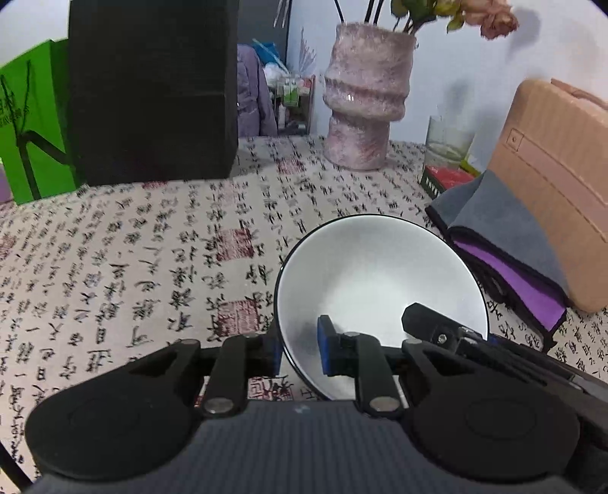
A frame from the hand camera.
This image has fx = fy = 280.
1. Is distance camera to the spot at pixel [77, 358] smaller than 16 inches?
yes
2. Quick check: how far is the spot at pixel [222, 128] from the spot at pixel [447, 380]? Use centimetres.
About 37.7 centimetres.
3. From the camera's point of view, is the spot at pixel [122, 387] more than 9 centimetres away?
no
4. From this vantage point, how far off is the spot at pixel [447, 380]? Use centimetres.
Its depth is about 6.6 centimetres.
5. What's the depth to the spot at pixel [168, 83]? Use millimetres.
293 millimetres.
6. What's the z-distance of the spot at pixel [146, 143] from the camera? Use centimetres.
I'd estimate 34.4 centimetres.
